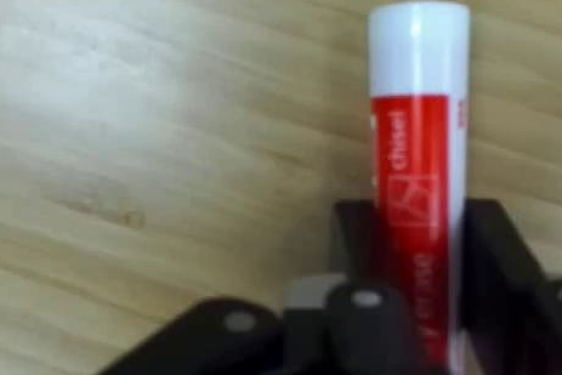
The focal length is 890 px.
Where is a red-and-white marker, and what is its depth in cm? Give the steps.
Location: (415, 138)
Edge pixels: (375, 195), (464, 195)
Span in pixels = 464 − 375 = 89 px
True span ≈ 1.6 cm
Distance = focal length × true span ÷ span in pixels = 890 × 1.6 ÷ 89 = 16.0 cm
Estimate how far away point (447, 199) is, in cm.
15.8
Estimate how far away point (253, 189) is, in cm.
17.7
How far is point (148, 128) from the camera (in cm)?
17.7
